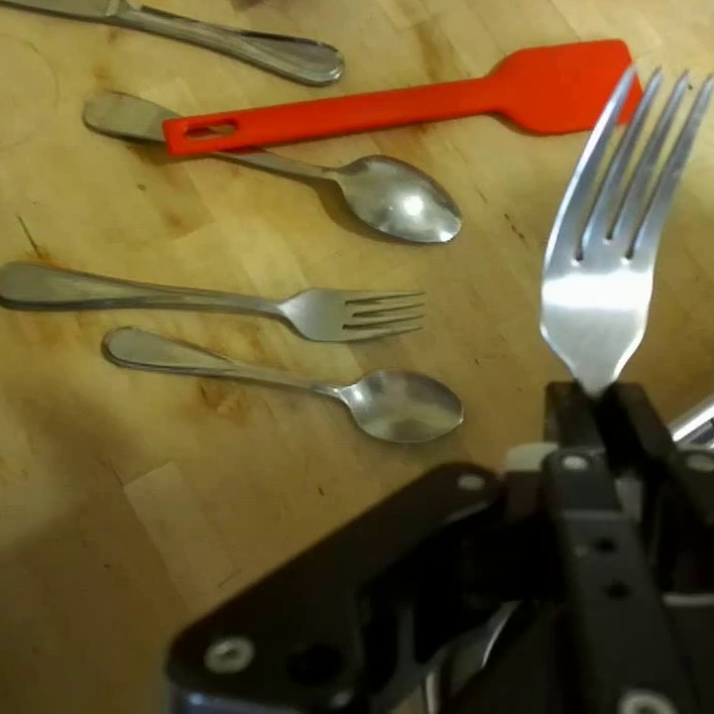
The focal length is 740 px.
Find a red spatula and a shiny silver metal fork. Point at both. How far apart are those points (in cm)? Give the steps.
Red spatula: pixel (400, 103), depth: about 39.1 cm
Shiny silver metal fork: pixel (599, 317), depth: about 16.5 cm
Difference across the image: about 13.8 cm
Depth difference = 39.1 - 16.5 = 22.6 cm
Straight-line distance = sqrt(difference across the image^2 + depth difference^2) = sqrt(13.8^2 + 22.6^2) = 26.5 cm
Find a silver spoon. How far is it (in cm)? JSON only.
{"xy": [398, 403], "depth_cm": 34.3}
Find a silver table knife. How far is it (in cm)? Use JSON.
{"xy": [208, 37], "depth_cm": 38.7}
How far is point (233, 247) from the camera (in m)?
0.365
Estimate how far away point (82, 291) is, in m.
0.345
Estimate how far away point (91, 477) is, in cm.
32.7
